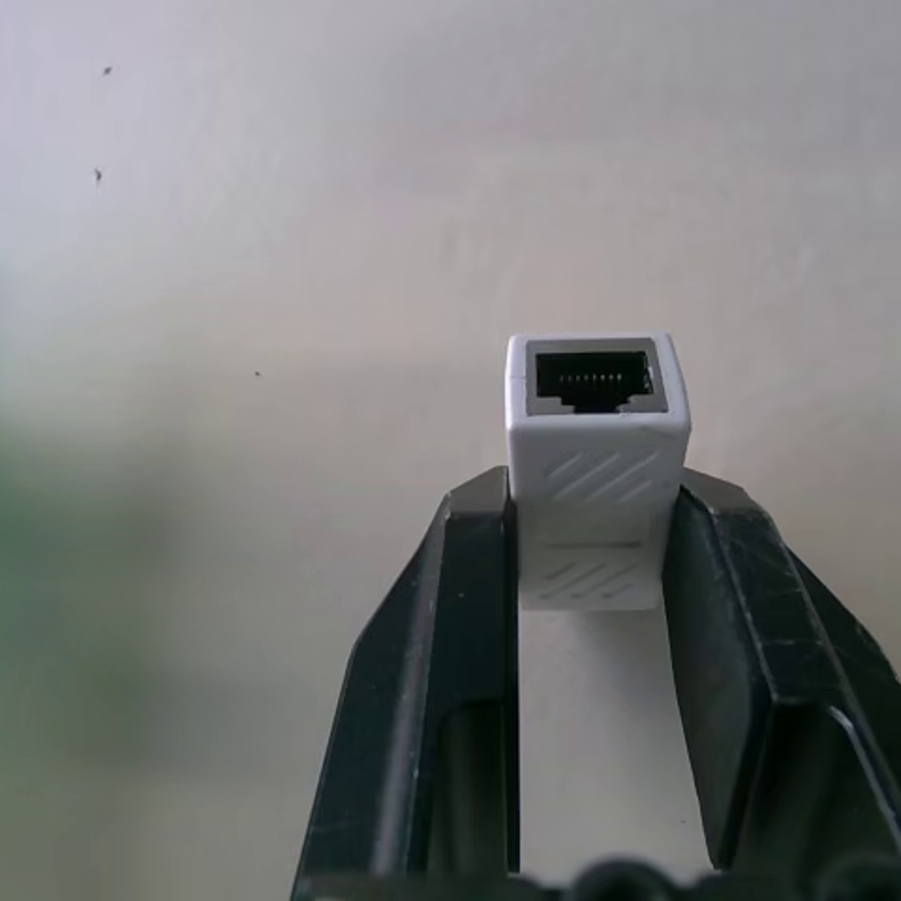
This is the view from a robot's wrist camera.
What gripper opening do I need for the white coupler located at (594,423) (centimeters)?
Approx. 2.0 cm.
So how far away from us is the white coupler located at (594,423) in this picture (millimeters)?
Approx. 80 mm.
